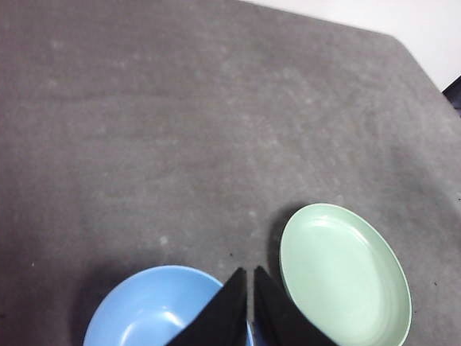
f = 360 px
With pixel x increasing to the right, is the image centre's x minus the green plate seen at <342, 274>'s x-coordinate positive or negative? negative
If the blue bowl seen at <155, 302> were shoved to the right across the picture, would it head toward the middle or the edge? the middle
